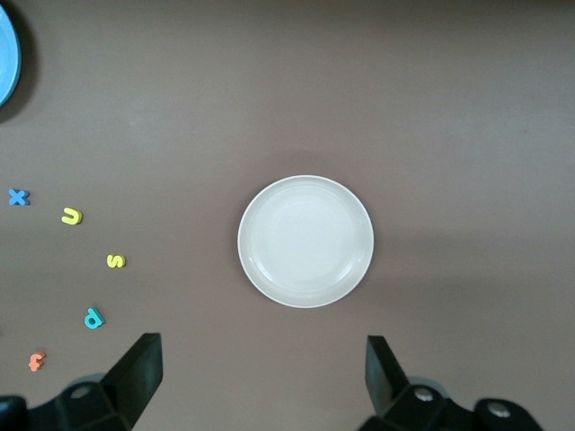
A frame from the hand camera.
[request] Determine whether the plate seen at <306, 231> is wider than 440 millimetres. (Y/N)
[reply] N
